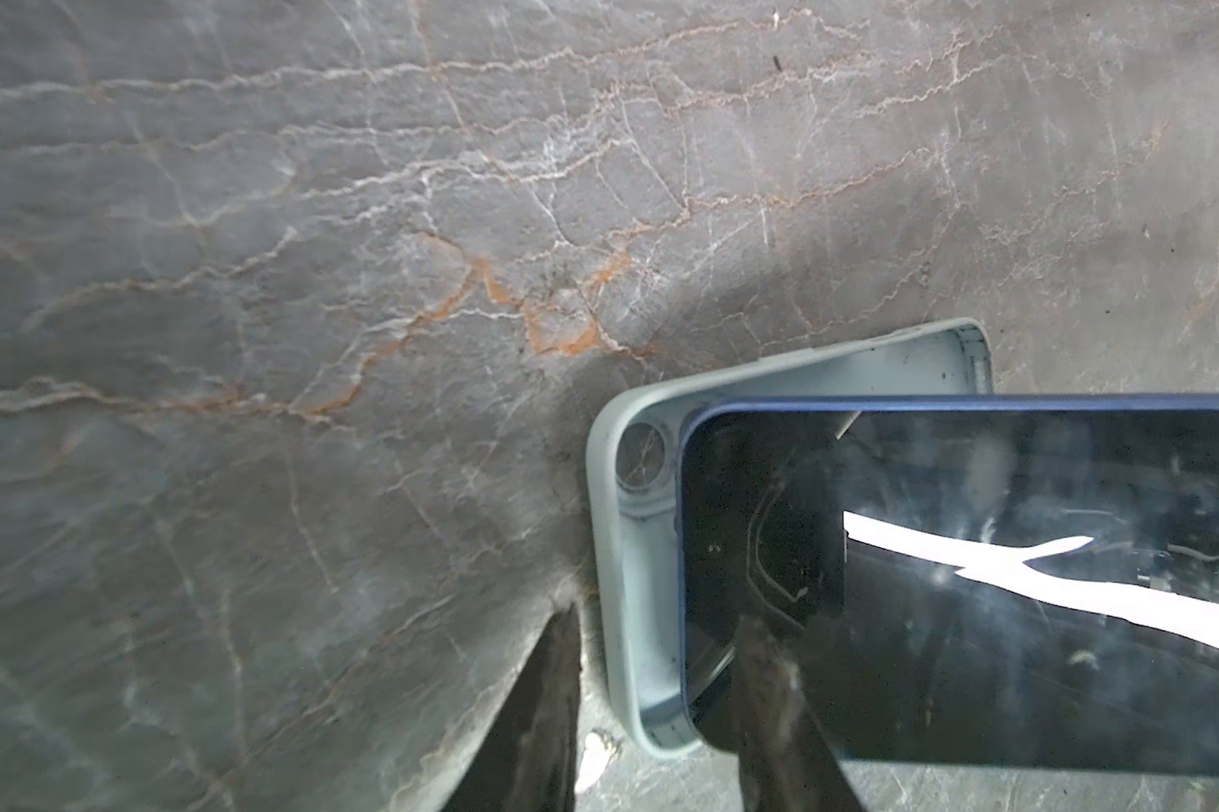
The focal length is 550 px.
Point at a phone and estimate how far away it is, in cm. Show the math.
Pixel: (1035, 580)
Opposite edges: (1049, 767), (1053, 398)
Span in pixels = sqrt((1053 - 1049)^2 + (767 - 398)^2) = 369 px
Real span ≈ 7.5 cm
Distance from the camera = focal length * real span / span in pixels = 550 * 7.5 / 369 = 11.2 cm
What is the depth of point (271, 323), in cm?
9.2
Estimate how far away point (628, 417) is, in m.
0.115
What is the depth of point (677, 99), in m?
0.136
